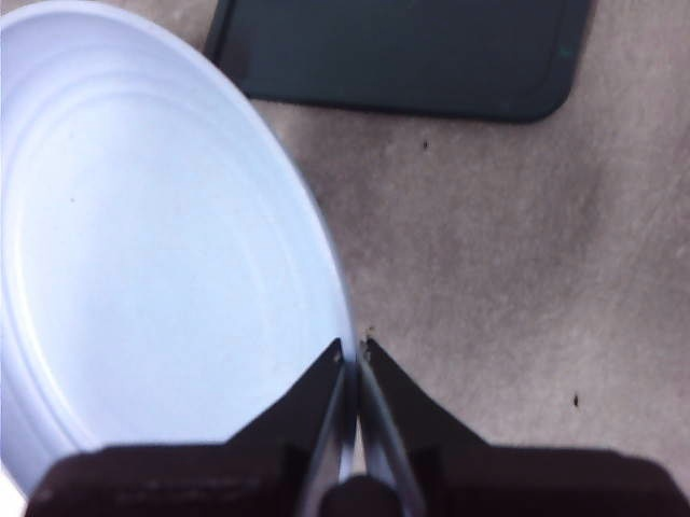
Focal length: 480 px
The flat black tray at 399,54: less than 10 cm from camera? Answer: no
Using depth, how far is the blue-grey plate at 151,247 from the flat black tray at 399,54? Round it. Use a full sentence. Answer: The vector from the blue-grey plate at 151,247 to the flat black tray at 399,54 has a length of 21 cm.
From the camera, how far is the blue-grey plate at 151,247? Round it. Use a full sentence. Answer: Relative to the camera, the blue-grey plate at 151,247 sits at a depth of 18 cm.
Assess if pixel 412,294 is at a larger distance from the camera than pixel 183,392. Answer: yes
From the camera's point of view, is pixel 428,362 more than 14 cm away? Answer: yes
